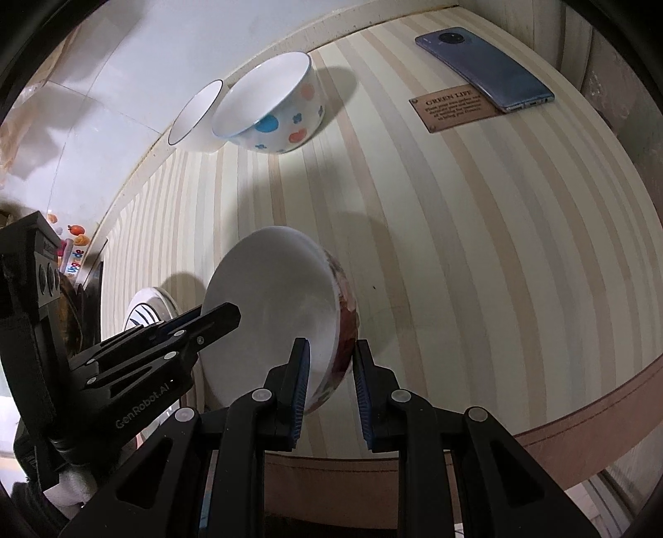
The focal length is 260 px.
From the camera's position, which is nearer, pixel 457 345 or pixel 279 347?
pixel 457 345

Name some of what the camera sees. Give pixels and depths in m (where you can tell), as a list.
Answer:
- brown label plate (451,110): 0.158 m
- blue phone (484,68)

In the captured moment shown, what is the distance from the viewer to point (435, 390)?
0.139m

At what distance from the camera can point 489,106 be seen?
0.143 meters

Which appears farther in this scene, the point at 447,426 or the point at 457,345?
the point at 457,345

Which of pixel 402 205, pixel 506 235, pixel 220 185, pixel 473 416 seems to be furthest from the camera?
pixel 220 185

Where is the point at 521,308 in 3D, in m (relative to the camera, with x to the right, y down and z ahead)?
(0.115, 0.016, 0.123)

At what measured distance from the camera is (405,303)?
0.157 meters

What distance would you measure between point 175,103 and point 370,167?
35.6 centimetres

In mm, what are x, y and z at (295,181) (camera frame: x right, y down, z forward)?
(-31, -89, 214)

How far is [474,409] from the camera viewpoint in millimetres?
64

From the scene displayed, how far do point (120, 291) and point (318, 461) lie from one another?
0.492m

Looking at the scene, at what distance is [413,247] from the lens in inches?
6.31

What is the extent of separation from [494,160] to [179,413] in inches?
8.71

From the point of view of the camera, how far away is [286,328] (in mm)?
159

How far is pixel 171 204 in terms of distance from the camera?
32.2 centimetres

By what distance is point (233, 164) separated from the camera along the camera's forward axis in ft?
0.862

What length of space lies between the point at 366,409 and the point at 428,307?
9.3 centimetres
